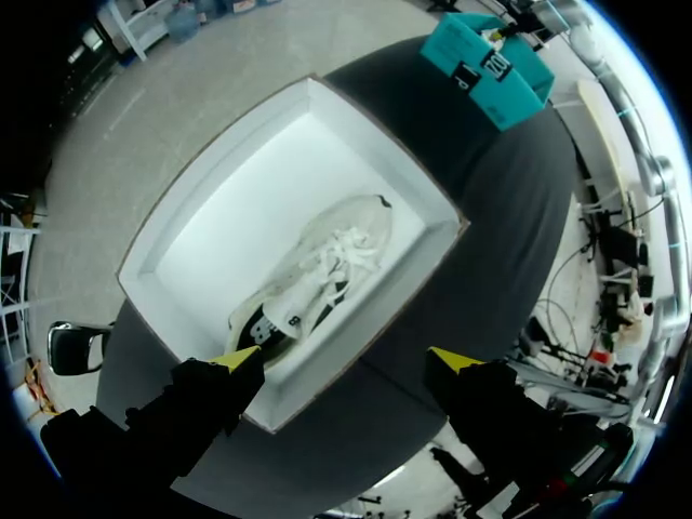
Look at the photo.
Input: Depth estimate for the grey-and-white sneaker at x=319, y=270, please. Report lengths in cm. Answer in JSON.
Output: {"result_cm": 23.8}
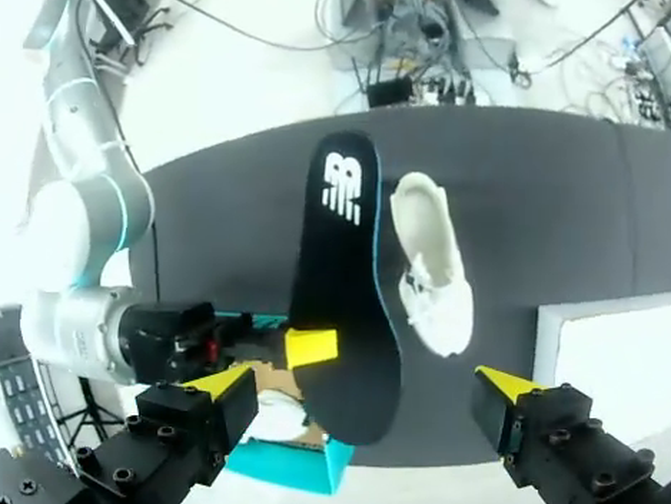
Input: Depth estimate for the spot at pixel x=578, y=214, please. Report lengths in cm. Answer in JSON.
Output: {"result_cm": 41.4}
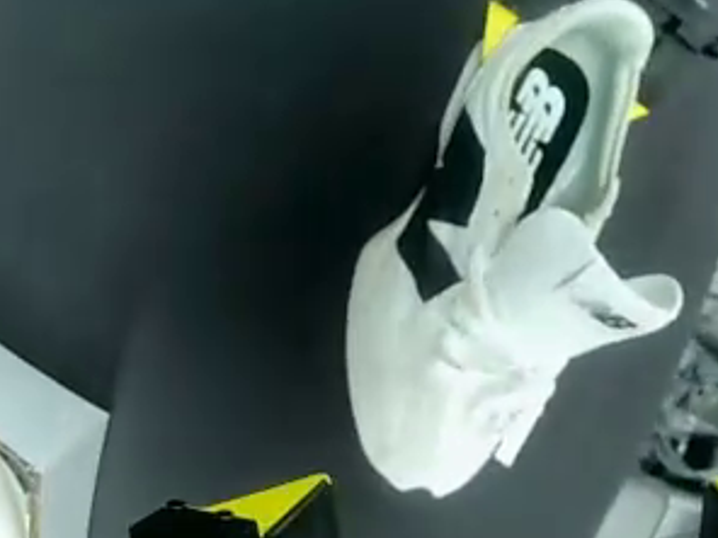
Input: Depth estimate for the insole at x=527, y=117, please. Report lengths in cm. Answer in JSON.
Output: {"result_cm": 27.6}
